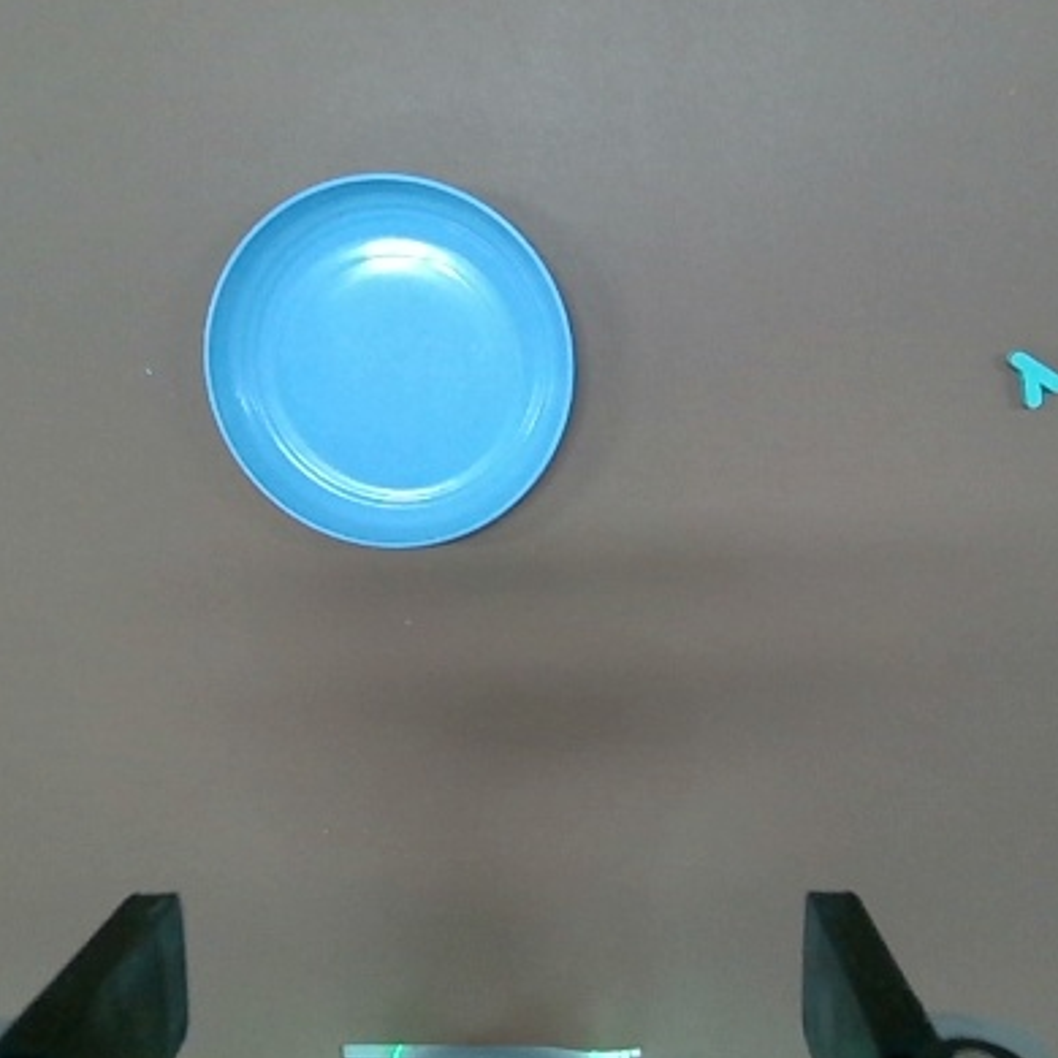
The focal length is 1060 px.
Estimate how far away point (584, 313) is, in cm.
57.1
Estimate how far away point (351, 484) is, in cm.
58.5
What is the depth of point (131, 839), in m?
0.649
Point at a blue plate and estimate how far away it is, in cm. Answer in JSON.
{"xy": [389, 345], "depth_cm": 57.0}
